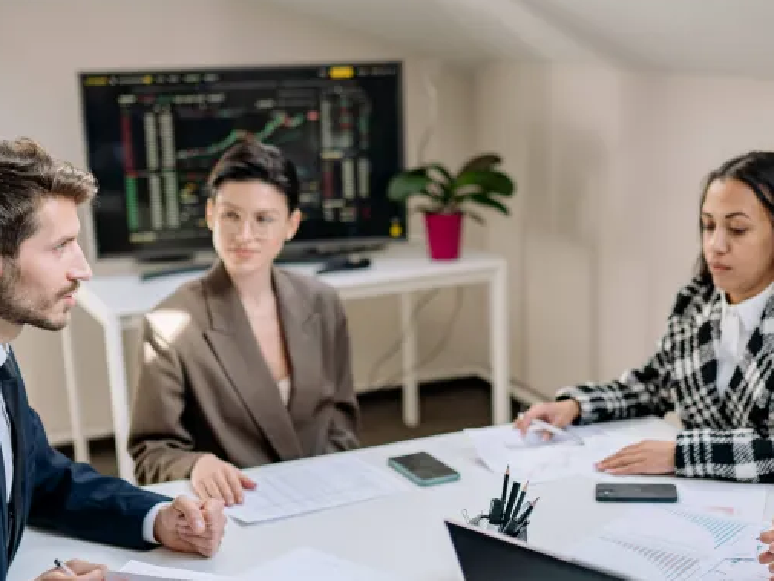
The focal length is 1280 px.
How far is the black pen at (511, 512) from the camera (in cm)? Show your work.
Edge pixels: (514, 482), (508, 534)
Real size across the line of sight: about 7.2 cm
Size in pixels = sqrt((514 - 508)^2 + (534 - 482)^2) = 52 px
Distance from the camera = focal length * real size / size in pixels = 1280 * 7.2 / 52 = 177.2 cm
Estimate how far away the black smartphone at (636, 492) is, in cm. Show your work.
Edge pixels: (594, 492), (677, 493)
Real size across the line of sight: about 13.5 cm
Size in pixels = sqrt((677 - 594)^2 + (493 - 492)^2) = 83 px
Distance from the camera = focal length * real size / size in pixels = 1280 * 13.5 / 83 = 208.2 cm
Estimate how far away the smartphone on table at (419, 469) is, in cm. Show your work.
Edge pixels: (387, 461), (459, 477)
Real size across the line of sight: about 12.7 cm
Size in pixels = sqrt((459 - 387)^2 + (477 - 461)^2) = 74 px
Distance from the camera = focal length * real size / size in pixels = 1280 * 12.7 / 74 = 219.7 cm
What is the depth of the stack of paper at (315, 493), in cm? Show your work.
Edge pixels: (229, 516), (404, 481)
Real size across the line of sight: about 29.9 cm
Size in pixels = sqrt((404 - 229)^2 + (516 - 481)^2) = 178 px
Distance from the camera = focal length * real size / size in pixels = 1280 * 29.9 / 178 = 215.0 cm
